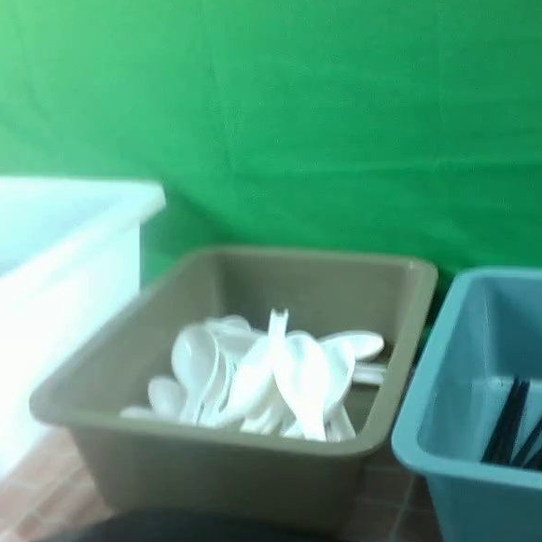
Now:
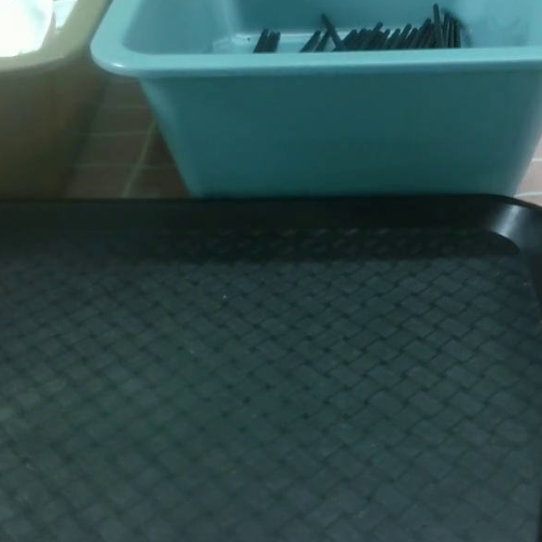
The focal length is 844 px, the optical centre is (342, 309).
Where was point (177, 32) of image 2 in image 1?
[451, 401]
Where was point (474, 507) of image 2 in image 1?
out of view
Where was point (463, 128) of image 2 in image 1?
out of view
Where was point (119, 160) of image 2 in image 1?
[389, 499]
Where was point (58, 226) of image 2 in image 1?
out of view
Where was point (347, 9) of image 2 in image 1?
out of view
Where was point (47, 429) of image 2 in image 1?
out of view
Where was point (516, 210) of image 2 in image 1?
out of view
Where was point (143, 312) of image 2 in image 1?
out of view
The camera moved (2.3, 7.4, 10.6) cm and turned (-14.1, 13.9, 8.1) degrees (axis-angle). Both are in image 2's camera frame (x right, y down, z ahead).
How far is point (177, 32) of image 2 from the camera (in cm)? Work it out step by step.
Match in image 1: (451, 401)
Lens distortion: small
Without the rotation = (451, 401) rotated by (14.1, -13.9, -8.1) degrees = (242, 190)
Shift in y = 190 - 32 = 158 px
Pixels from centre = 190 - 309 = -119 px
Depth = (focal length * move down - pixels from centre * move ahead) / shift = (844 * 7.4 - (-119) * 10.6) / 158 = (6245.6 - (-1261.4)) / 158 = 7507 / 158 = 47.5 cm
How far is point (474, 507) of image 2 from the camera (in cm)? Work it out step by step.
Match in image 1: out of view, so can't triangulate
Estimated depth: about 27.8 cm
